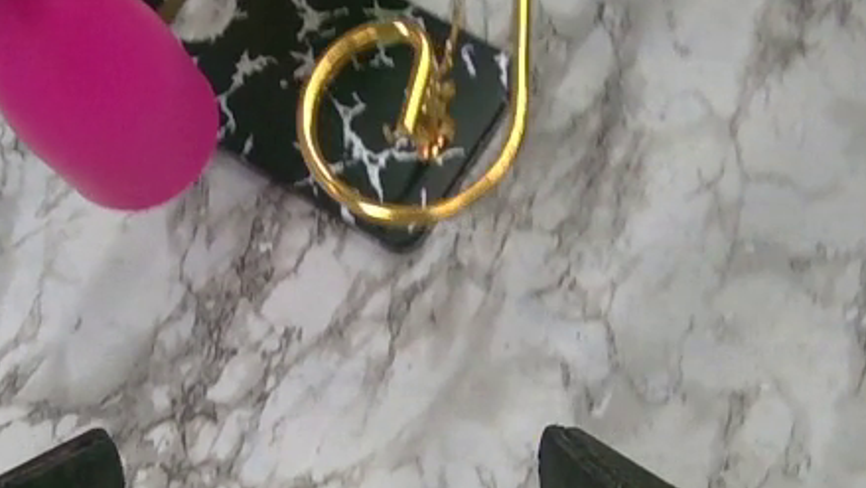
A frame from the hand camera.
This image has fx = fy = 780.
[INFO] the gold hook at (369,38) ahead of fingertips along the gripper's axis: 11 cm
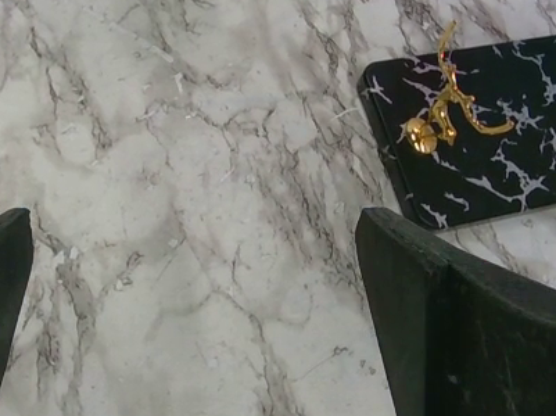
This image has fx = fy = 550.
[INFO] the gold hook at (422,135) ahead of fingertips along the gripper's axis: 18 cm
